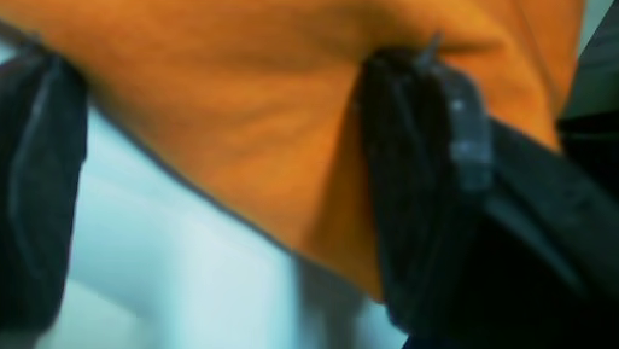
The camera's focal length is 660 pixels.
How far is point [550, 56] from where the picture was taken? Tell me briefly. Maybe 192 mm.
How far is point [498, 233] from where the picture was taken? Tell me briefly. Maybe 76 mm.
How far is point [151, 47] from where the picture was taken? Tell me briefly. Maybe 95 mm.
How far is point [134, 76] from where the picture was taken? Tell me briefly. Maybe 97 mm.
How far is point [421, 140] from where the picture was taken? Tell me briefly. Maybe 85 mm.
